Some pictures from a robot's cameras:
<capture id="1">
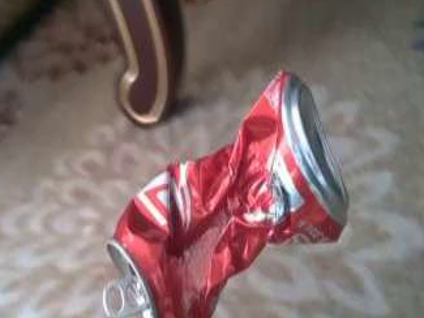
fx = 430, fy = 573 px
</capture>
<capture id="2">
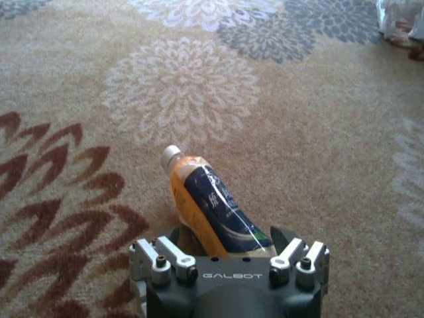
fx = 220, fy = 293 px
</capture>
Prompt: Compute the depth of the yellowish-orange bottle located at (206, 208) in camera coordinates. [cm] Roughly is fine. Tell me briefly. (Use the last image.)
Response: Approximately 23 centimetres.

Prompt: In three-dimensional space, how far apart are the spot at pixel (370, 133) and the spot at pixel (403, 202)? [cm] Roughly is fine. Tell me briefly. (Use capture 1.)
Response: Just about 8 centimetres.

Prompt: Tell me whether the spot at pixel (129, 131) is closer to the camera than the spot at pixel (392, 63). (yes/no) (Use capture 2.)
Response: Yes.

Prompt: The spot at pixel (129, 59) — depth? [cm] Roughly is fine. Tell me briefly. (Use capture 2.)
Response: I'd estimate 51 centimetres.

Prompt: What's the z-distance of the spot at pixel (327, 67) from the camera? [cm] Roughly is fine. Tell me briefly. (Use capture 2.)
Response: Estimated at 51 centimetres.

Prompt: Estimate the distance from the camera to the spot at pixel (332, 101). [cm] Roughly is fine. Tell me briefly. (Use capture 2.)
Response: The spot at pixel (332, 101) sits about 44 centimetres away.

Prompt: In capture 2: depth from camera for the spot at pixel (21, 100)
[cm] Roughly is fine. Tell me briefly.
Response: Its depth is about 41 centimetres.

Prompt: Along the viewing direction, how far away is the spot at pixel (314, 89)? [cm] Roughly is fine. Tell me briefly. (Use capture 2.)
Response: I'd estimate 46 centimetres.

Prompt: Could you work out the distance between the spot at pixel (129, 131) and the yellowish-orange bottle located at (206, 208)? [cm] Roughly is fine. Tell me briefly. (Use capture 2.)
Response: It's about 21 centimetres.

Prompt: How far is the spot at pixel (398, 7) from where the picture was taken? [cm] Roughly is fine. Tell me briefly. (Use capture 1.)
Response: Around 55 centimetres.

